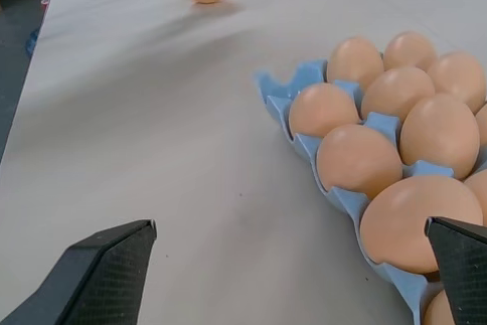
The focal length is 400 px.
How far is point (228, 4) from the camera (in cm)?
47.0
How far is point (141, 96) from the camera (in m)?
0.322
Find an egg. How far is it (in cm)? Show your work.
Pixel: (391, 225)
Opposite edges: (377, 262), (457, 180)
Apparent size = sqrt((457 - 377)**2 + (262 - 180)**2) = 115 px
Actual size ~ 5.0 cm
Distance = focal length * actual size / apparent size = 400 * 5.0 / 115 = 17.4 cm
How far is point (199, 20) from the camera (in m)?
0.432
